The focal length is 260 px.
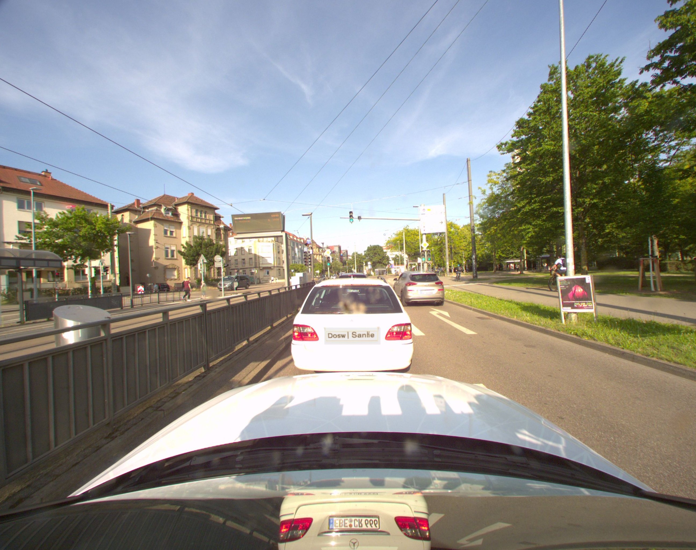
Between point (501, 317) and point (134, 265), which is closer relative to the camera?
point (501, 317)

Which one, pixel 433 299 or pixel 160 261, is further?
pixel 160 261

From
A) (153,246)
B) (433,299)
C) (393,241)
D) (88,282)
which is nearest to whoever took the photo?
(433,299)

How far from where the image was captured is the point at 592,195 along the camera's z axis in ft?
39.4

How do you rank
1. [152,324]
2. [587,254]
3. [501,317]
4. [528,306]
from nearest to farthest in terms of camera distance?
1. [152,324]
2. [501,317]
3. [528,306]
4. [587,254]

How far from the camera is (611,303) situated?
851 centimetres

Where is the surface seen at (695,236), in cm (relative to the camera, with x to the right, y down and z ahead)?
(1214, -129, 924)

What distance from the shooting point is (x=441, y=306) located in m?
11.9

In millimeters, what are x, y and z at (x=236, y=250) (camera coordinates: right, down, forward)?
(-35144, -6914, 78563)

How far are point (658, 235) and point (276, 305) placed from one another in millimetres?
17200

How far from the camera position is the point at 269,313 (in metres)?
6.43

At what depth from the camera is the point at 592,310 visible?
7.59 meters

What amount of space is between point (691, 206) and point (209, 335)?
45.7 ft

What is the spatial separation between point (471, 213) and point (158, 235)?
49.1 m

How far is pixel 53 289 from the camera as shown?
33.0 m

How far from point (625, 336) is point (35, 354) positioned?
505 inches

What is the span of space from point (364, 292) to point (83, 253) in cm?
3877

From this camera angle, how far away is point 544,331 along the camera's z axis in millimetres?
6377

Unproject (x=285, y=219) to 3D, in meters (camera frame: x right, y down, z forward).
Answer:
(-2.34, -1.84, 9.01)

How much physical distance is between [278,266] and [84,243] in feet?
166

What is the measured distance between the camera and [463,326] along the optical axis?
7.34m

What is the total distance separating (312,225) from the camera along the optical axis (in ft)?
46.4

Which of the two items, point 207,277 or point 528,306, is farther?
point 207,277
